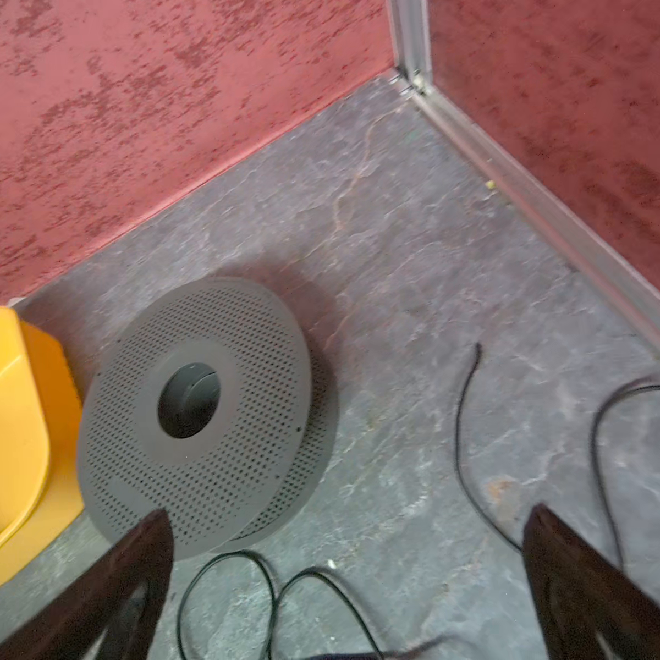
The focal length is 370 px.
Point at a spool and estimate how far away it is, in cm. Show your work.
Location: (256, 342)
Edges: (89, 387), (332, 450)
Size in pixels = √((332 − 89)² + (450 − 387)²) = 251 px
Physical size ≈ 20.7 cm
Distance = focal length × physical size ÷ size in pixels = 370 × 20.7 ÷ 251 = 30.5 cm
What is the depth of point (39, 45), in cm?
34.6
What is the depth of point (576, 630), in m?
0.08
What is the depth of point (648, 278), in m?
0.33
